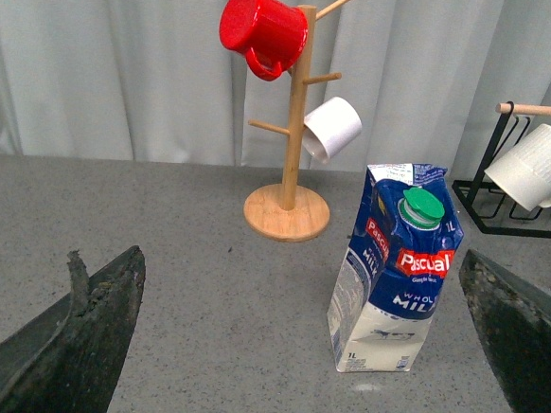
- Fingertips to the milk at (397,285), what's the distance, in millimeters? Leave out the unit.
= 212
